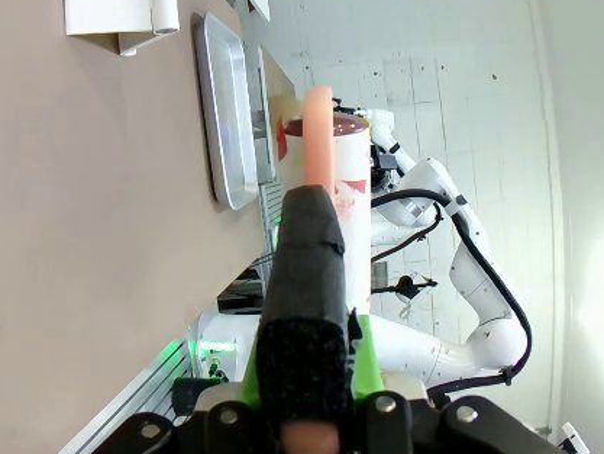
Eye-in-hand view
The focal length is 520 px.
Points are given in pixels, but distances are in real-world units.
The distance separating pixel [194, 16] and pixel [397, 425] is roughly 88.4 cm.
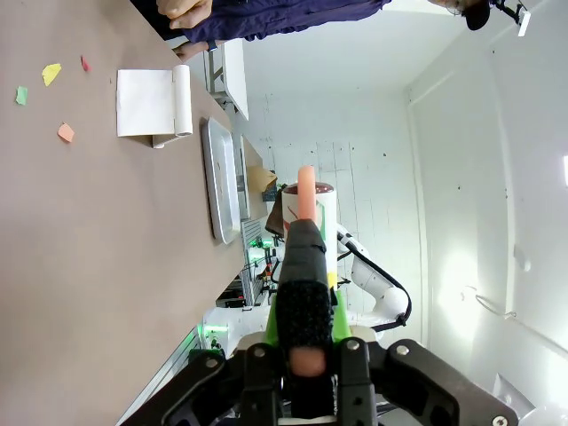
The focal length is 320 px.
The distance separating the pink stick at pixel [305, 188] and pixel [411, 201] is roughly 412.3 cm.
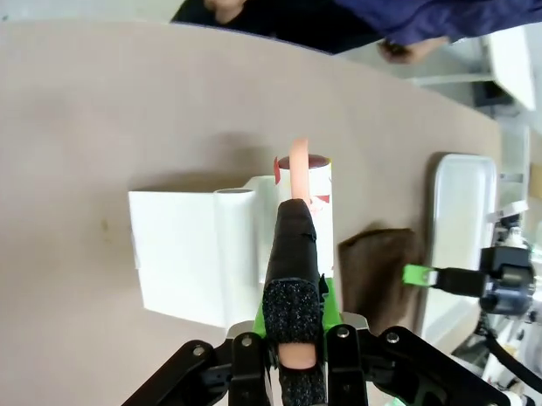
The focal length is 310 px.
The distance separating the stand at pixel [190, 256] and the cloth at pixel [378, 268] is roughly 25.5 cm.
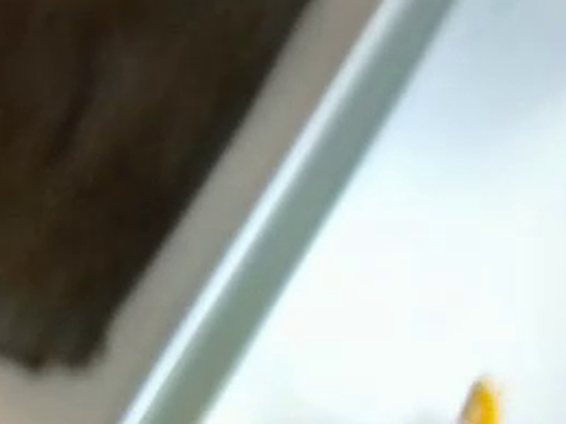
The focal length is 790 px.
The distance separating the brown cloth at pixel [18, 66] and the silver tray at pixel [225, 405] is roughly 12.2 cm.
